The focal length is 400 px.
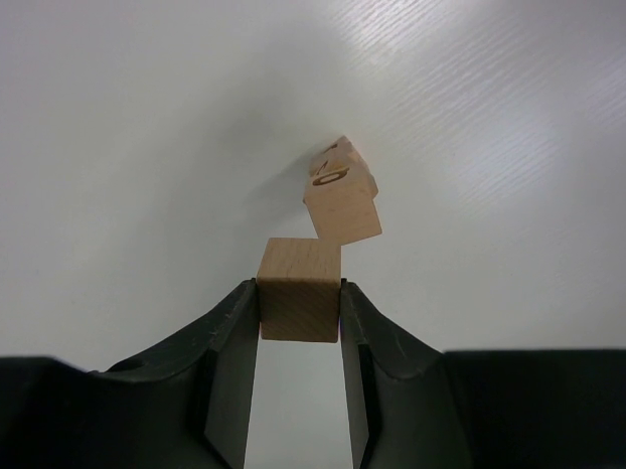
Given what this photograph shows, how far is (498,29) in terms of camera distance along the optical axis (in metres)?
0.251

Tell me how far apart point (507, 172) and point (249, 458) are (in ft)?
1.300

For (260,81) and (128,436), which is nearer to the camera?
(128,436)

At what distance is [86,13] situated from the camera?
10.17 inches

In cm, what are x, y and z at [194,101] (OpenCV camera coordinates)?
(-8.3, -9.4, 27.9)

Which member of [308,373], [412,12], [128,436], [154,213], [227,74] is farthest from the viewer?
[308,373]

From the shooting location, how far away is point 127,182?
0.307 meters

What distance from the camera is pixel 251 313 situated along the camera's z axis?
12.3 centimetres

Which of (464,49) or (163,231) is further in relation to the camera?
(163,231)

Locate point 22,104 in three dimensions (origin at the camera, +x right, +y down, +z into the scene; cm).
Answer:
(-21.0, -9.4, 28.5)

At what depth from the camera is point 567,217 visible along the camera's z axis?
0.993 feet

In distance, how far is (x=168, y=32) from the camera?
261 millimetres

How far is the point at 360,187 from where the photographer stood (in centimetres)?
19.7

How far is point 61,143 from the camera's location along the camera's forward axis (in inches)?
11.66

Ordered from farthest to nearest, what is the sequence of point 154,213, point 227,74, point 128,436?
point 154,213, point 227,74, point 128,436

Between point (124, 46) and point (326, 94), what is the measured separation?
0.140 m

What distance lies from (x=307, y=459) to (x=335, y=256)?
377 mm

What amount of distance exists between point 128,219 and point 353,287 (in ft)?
0.826

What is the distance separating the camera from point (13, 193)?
1.034 ft

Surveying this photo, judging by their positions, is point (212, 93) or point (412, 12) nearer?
point (412, 12)

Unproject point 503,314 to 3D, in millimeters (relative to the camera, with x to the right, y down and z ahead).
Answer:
(168, 70, 343)

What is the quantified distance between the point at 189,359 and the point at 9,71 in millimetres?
309

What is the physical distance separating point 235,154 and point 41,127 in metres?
0.144
